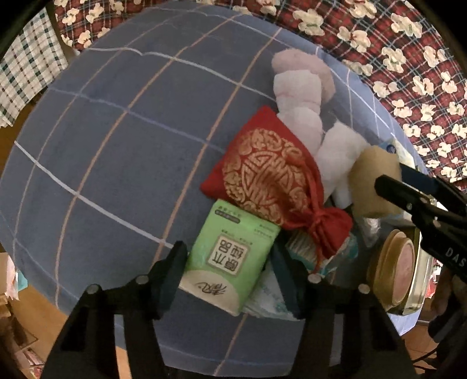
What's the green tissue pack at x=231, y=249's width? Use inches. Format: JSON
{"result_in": 1.8}
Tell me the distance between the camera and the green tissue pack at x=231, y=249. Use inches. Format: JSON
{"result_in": 4.2}
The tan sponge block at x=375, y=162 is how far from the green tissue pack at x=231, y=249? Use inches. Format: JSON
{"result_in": 5.6}
